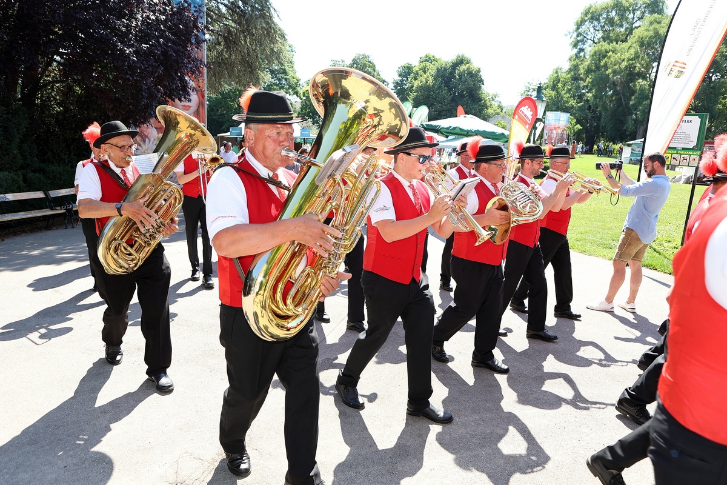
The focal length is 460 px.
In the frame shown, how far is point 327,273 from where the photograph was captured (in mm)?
2400

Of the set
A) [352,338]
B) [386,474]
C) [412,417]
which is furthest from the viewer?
[352,338]

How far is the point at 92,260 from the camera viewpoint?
13.0ft

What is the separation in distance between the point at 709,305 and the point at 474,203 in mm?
2345

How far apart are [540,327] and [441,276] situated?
214 centimetres

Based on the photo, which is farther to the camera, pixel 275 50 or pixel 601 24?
pixel 601 24

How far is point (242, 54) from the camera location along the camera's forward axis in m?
18.2

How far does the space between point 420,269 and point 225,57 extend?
1757 cm

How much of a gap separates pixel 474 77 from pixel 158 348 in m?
54.8

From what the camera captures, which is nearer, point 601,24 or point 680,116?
point 680,116

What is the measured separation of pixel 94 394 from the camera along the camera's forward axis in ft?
11.7

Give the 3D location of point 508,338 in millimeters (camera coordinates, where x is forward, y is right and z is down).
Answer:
(5207, 1626, 1076)

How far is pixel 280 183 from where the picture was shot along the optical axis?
2.40 metres

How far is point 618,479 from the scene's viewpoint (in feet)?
8.68

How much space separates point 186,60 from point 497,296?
11.5 m

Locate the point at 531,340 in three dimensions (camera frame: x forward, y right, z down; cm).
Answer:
(516, 187, 109)

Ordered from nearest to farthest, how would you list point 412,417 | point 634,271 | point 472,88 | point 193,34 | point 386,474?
point 386,474 → point 412,417 → point 634,271 → point 193,34 → point 472,88

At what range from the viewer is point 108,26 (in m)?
10.4

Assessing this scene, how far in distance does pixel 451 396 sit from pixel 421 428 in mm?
606

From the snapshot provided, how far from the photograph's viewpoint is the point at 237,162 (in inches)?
95.3

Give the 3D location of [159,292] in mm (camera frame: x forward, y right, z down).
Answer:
(3717, -1635, 400)

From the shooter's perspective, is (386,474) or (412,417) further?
(412,417)

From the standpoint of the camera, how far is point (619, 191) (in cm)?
557
